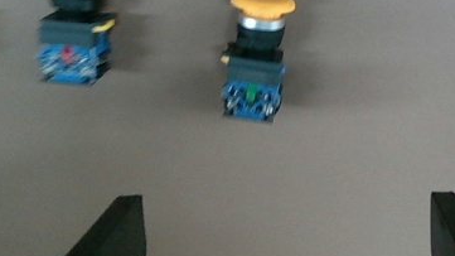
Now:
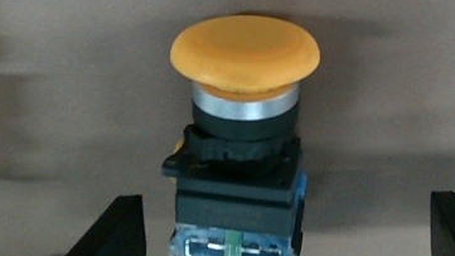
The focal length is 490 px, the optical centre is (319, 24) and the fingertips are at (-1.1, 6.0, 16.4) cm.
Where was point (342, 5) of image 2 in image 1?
out of view
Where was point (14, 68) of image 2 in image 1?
[143, 11]
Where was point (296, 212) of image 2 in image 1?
[281, 79]
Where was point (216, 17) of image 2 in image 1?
out of view
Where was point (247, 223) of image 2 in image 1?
[258, 80]
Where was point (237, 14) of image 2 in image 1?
out of view
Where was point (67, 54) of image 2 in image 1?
[171, 5]
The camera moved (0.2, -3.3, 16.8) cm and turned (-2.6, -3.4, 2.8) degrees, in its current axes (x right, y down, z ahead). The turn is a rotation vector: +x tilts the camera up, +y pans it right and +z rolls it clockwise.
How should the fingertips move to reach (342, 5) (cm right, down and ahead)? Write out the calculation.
Same point in image 1: out of view, so can't triangulate
Depth by eye ≈ 14.4 cm
Right of the camera = (x − centre x) × depth ÷ focal length = (342 − 319) × 14.4 ÷ 490 = 0.7 cm
Down from the camera = (y − centre y) × depth ÷ focal length = (5 − 24) × 14.4 ÷ 490 = -0.6 cm
Offset = (right, down, depth) − fingertips = (0.7, -0.6, 14.4) − (-1.1, 6.0, 16.4) = (1.8, -6.6, -2.0) cm
Is that point where the fingertips would close? no
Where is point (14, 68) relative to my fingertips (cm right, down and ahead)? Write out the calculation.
Same point in image 1: (143, 11)
Lens distortion: small
Corrected for the turn = (143, 11) rotated by (2.6, 3.4, -2.8) degrees = (174, -3)
Shift in x = 174 − 14 = 160 px
Pixels from centre = 174 − 319 = -145 px
Depth = (focal length × move right − pixels from centre × move ahead) ÷ shift = (490 × 0.2 − (-145) × 16.8) ÷ 160 = (98 − (-2436)) ÷ 160 = 2534 ÷ 160 = 15.8 cm
Right of the camera = (x − centre x) × depth ÷ focal length = (14 − 319) × 15.8 ÷ 490 = -9.8 cm
Down from the camera = (y − centre y) × depth ÷ focal length = (68 − 24) × 15.8 ÷ 490 = 1.4 cm
Offset = (right, down, depth) − fingertips = (-9.8, 1.4, 15.8) − (-1.1, 6.0, 16.4) = (-8.7, -4.6, -0.6) cm
Is that point where the fingertips would close? no
